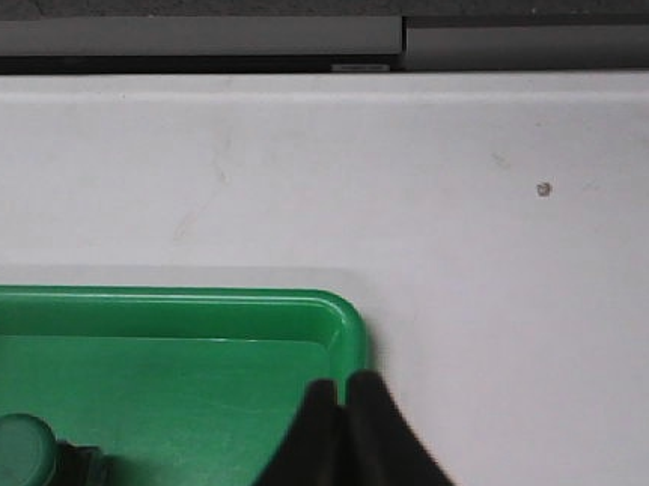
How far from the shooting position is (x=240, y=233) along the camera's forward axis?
44.3 centimetres

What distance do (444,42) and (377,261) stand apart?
0.157 metres

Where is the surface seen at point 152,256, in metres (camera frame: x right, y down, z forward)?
(-0.101, 0.008, 0.440)

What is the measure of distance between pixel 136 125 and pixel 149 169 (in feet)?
0.127

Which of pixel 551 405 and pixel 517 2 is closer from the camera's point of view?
pixel 551 405

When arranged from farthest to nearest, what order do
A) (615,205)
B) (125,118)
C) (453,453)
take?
(125,118) → (615,205) → (453,453)

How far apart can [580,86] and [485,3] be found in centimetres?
9.5

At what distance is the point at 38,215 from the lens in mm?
462

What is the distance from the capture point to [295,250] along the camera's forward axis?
1.424 feet

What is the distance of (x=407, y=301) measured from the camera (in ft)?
1.356

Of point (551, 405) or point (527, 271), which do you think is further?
point (527, 271)

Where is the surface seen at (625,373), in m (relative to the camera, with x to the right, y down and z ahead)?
(0.156, 0.068, 0.385)

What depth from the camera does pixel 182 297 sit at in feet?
1.291

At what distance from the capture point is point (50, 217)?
461 mm

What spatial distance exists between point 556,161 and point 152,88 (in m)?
0.270

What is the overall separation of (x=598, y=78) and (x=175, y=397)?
330 mm

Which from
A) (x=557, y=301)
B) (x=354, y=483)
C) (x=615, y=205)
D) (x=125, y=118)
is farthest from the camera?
(x=125, y=118)

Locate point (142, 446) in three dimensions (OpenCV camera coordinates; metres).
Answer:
(-0.093, 0.104, 0.385)

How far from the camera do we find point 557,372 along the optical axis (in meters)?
0.388

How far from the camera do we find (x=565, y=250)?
0.422 m

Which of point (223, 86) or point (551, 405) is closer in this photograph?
point (551, 405)

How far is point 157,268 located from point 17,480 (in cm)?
15.9

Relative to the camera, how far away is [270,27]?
475 mm
